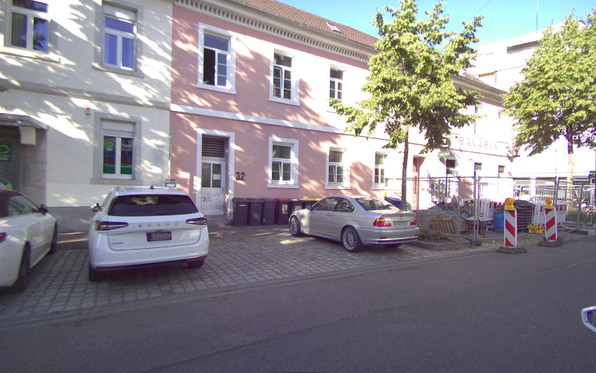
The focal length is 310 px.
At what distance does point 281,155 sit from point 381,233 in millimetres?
8357

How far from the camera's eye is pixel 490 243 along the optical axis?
9160mm

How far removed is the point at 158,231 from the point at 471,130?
21615mm

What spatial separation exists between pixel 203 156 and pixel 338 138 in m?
6.42

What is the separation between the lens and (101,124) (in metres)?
10.1

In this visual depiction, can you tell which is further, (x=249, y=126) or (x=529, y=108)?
(x=529, y=108)

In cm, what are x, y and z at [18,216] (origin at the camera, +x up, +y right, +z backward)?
(-41, -437, -473)

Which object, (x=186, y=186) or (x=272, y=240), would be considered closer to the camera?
(x=272, y=240)

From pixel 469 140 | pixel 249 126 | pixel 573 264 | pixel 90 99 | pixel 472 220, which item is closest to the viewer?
pixel 573 264

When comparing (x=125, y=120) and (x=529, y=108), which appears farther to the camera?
(x=529, y=108)

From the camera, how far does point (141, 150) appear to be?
10604 mm

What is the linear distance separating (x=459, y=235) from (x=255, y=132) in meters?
8.41

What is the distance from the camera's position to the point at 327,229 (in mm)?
8445

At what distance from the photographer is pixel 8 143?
8.84 metres

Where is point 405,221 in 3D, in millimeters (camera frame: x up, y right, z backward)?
(-758, 2562, -7443)

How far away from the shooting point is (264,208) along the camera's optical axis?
12.3 meters

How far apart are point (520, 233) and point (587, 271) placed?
584cm

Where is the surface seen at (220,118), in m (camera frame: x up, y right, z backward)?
(2.64, -3.12, -11.99)

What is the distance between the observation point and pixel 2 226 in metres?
4.08

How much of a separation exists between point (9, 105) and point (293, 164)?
375 inches

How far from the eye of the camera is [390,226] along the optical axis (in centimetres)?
727

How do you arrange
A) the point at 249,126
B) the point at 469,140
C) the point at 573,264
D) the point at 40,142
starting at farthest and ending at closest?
the point at 469,140
the point at 249,126
the point at 40,142
the point at 573,264

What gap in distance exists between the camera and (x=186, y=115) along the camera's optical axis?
11369mm
